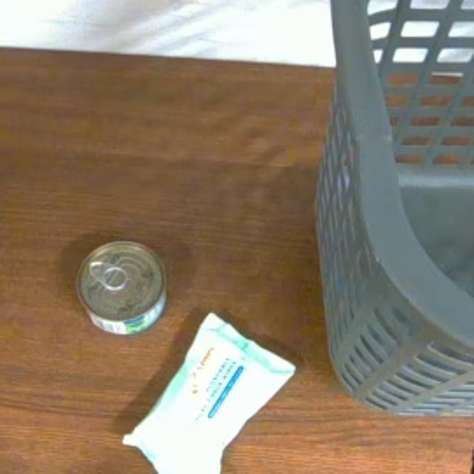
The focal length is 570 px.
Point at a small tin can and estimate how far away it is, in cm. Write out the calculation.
Position in the image: (121, 277)
Opposite edges: (121, 242), (121, 333)
Apparent size = 333 - 242 = 91 px
True size ≈ 7.9 cm
Depth = focal length * true size / apparent size = 570 * 7.9 / 91 = 49.5 cm
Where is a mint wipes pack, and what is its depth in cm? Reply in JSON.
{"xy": [230, 378], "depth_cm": 44.9}
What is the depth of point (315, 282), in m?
0.522
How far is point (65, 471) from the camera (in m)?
0.442
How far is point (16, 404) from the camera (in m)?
0.465
